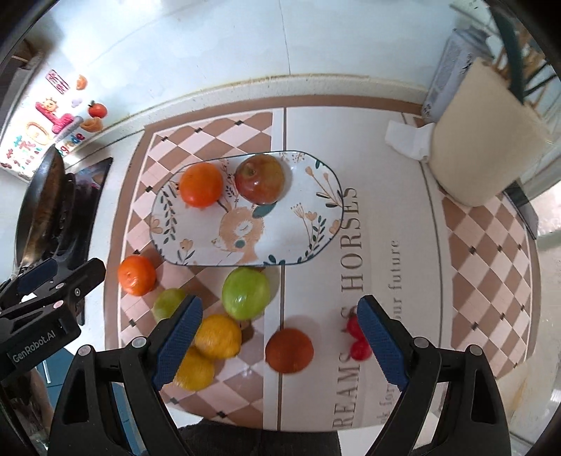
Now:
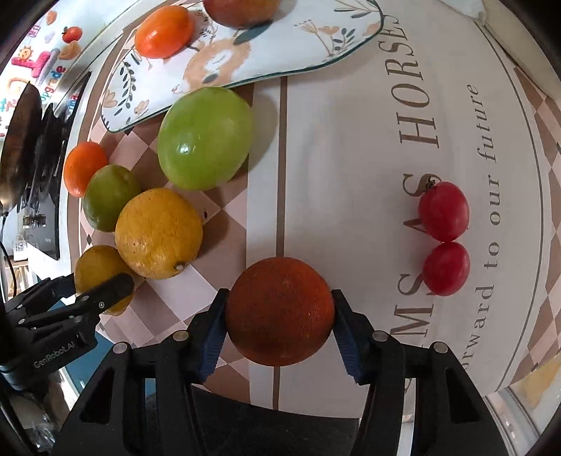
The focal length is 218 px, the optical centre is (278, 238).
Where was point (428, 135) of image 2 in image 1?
[358, 285]
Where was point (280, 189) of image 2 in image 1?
[281, 316]
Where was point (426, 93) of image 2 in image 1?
[361, 258]
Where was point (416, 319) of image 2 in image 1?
[350, 372]
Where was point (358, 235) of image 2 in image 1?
[318, 337]
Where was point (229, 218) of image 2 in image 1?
[254, 329]
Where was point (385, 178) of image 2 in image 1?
[332, 310]
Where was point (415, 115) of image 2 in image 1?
[352, 274]
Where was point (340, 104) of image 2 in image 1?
[312, 272]
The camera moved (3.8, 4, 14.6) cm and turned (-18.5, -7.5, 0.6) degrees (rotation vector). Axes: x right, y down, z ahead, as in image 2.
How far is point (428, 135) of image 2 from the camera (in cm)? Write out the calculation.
Same point in image 1: (358, 285)
Lens distortion: too large to triangulate
Depth ≈ 10.1 cm
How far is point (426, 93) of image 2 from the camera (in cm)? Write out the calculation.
Same point in image 1: (361, 258)
Lens distortion: too large to triangulate
Depth ≈ 9.7 cm
